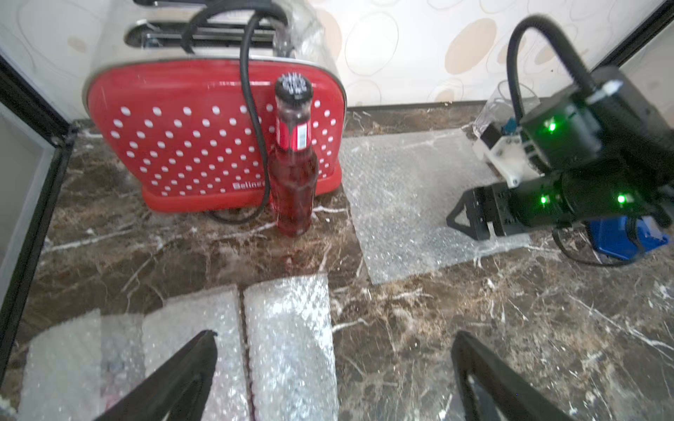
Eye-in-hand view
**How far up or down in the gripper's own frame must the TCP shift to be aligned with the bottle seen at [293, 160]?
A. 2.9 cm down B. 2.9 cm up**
B

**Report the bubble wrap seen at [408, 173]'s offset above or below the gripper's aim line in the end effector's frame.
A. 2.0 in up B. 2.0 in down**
B

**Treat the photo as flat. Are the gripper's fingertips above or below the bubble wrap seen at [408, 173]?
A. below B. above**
A

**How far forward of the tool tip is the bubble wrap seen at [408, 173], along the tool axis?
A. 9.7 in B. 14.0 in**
B

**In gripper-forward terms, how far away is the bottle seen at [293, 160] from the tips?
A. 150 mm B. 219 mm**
A

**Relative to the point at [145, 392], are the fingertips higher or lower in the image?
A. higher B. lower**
A

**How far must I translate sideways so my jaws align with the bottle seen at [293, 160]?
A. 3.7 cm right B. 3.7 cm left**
B

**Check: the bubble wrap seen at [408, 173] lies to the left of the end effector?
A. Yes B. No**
B

